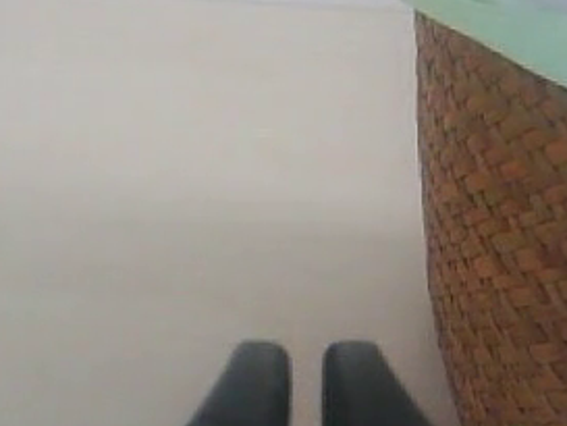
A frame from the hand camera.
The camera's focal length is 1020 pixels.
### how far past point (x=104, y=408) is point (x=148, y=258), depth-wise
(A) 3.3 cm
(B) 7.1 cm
B

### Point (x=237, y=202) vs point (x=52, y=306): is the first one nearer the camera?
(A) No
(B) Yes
A

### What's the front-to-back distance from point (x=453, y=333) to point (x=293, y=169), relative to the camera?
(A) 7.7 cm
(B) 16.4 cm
B

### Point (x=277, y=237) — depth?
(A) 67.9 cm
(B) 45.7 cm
B

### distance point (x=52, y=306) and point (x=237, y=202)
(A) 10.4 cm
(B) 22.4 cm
A

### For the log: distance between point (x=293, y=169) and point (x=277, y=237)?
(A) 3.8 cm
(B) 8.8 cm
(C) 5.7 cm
C

